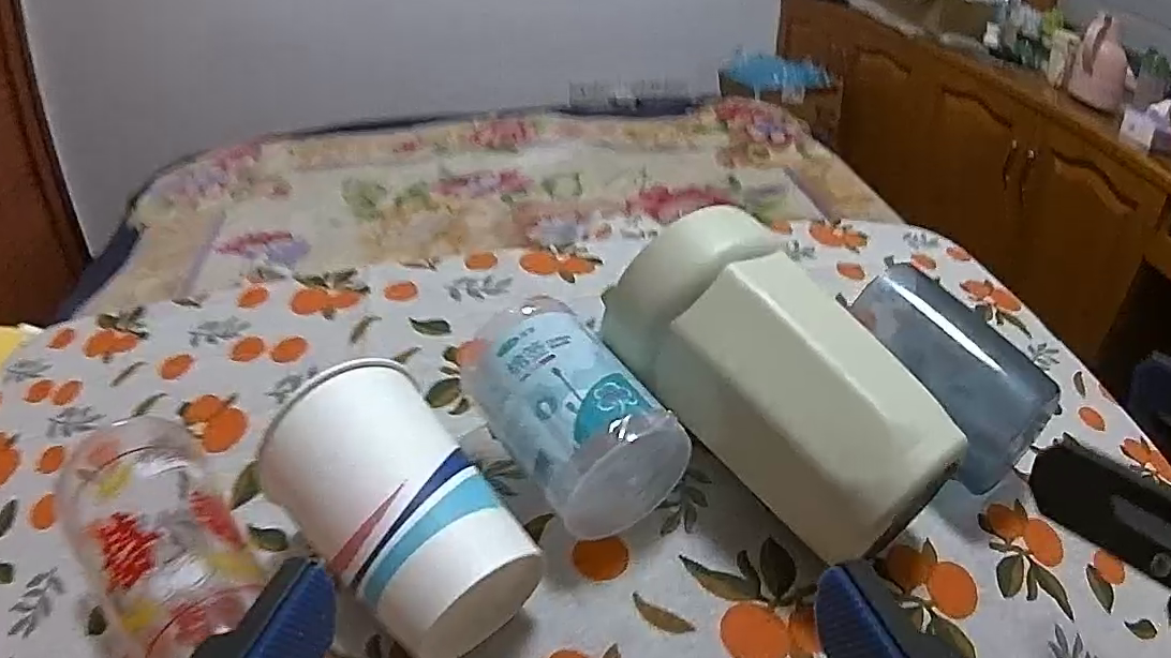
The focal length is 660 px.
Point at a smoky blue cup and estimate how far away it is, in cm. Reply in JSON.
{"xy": [960, 372], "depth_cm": 24.7}
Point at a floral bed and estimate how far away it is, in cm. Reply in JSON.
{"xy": [477, 190], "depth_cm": 105.5}
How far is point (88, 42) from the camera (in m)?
1.437
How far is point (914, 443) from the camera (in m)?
0.193
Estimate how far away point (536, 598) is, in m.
0.223
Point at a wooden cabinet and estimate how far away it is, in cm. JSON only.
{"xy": [1013, 158], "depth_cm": 123.6}
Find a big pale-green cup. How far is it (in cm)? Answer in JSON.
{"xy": [788, 383], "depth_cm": 21.5}
